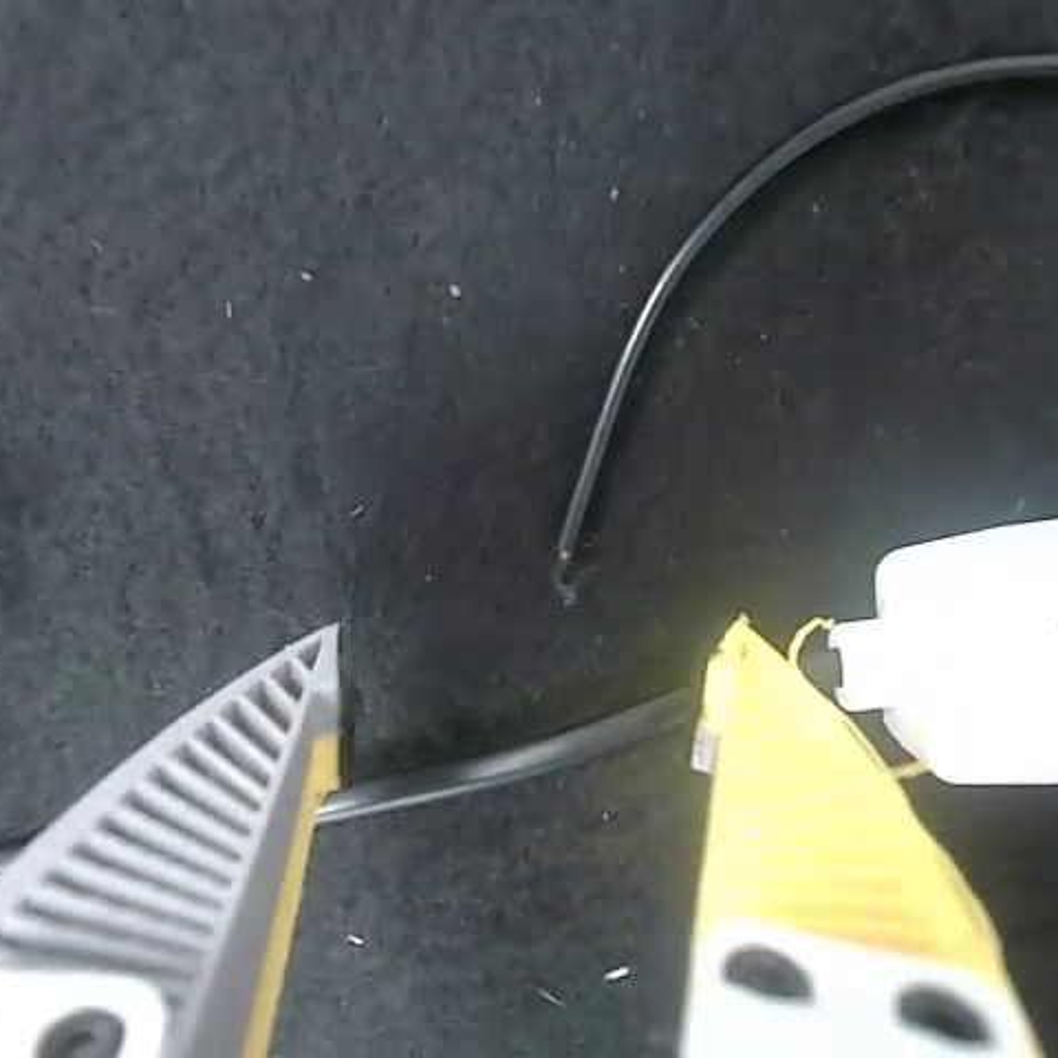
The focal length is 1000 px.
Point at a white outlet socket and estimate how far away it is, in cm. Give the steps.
Location: (1030, 660)
Opposite edges: (1001, 528), (1027, 783)
Size in the image = sqrt((1027 - 1001)**2 + (783 - 528)**2) = 256 px
Actual size ~ 3.2 cm
Distance from the camera = focal length * actual size / size in the image = 1000 * 3.2 / 256 = 12.5 cm
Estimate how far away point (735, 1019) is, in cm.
7.3
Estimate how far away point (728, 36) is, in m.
0.130
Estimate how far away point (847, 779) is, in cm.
10.1
